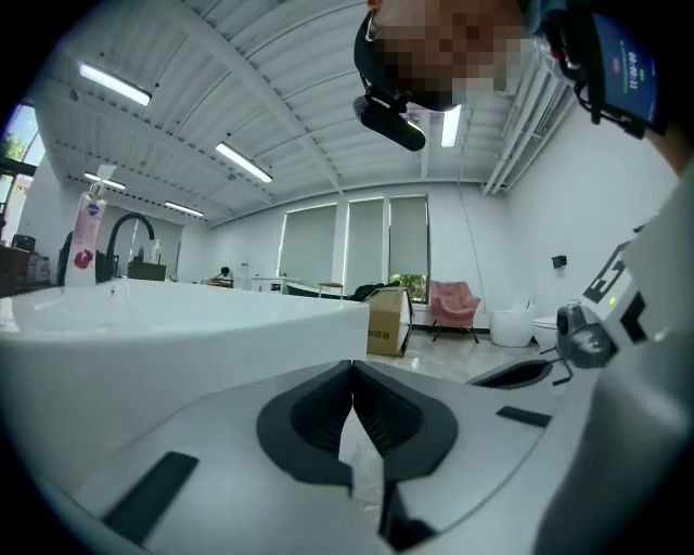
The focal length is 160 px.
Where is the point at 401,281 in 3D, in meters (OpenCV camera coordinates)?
(0.957, 0.036, 2.898)

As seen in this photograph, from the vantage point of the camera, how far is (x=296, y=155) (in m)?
2.35

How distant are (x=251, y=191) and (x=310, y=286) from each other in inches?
100.40

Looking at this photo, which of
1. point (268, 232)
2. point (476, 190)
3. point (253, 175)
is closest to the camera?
point (476, 190)

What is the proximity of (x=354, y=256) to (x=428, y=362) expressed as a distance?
2.32 metres

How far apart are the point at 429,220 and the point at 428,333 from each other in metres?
1.93

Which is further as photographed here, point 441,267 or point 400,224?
point 400,224

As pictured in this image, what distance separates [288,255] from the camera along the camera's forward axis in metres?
3.63

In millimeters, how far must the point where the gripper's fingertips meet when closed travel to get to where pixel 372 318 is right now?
1379

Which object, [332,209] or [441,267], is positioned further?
[332,209]

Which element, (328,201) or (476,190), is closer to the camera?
(476,190)

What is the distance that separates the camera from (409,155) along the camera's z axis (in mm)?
2229

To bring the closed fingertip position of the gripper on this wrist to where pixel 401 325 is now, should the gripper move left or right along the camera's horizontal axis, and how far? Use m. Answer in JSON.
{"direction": "right", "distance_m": 0.457}

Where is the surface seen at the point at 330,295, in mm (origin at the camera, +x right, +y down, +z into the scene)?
(-288, 245, 2467)

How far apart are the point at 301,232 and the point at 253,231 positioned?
1665 mm

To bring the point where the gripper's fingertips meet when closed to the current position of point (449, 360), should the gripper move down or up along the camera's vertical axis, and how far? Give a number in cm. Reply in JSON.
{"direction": "down", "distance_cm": 70.3}

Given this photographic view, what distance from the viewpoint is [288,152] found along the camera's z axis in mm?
2274

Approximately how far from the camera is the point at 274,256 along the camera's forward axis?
368.4cm

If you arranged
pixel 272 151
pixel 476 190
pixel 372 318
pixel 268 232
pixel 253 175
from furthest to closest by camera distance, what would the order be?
pixel 268 232 → pixel 253 175 → pixel 476 190 → pixel 272 151 → pixel 372 318

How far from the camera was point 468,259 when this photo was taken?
2.38 m

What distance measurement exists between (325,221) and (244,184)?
1.98 meters

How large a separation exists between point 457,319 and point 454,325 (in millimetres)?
101

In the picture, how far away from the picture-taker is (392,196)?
9.734 feet

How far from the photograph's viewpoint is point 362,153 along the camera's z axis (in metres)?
2.31

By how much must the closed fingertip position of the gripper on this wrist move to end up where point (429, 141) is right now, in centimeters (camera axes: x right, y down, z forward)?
(119.1, -210.6, 174.7)

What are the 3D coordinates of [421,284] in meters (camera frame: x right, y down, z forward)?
(1.280, 0.093, 2.769)

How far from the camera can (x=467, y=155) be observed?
191.6cm
